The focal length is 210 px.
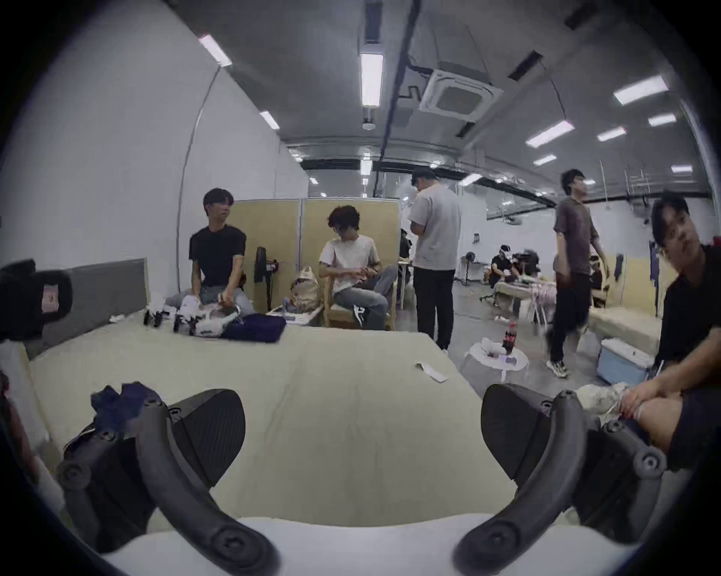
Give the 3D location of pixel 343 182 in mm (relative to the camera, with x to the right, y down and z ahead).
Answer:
(-573, -3483, 6437)

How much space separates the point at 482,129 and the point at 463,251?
3997 mm

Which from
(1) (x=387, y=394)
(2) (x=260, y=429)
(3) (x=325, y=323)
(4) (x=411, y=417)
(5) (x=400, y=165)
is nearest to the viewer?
(2) (x=260, y=429)

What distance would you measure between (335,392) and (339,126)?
293.28 inches

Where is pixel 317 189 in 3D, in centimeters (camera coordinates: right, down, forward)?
(-142.1, -323.8, 643.7)

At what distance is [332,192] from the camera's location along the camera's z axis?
6.500 m

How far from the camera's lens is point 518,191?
20.090 ft

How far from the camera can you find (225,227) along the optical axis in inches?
51.69

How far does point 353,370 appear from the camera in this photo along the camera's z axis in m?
0.728

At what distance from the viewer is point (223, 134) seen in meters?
1.725

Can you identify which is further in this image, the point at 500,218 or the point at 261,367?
the point at 500,218

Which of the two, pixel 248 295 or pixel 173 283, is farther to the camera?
pixel 248 295

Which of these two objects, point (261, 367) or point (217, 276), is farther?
point (217, 276)

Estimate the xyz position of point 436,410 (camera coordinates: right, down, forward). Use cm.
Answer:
(21.8, 34.8, 52.2)

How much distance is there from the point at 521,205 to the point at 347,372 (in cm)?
921.9

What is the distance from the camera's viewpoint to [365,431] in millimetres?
444

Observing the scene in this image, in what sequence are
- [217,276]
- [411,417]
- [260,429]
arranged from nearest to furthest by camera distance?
[260,429] < [411,417] < [217,276]

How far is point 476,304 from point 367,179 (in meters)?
5.129

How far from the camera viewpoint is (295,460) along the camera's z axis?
0.334 meters

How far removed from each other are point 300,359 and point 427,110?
3.911 m

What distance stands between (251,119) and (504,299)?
527.3 centimetres

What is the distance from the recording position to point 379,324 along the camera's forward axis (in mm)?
1465

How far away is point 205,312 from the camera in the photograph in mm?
1031
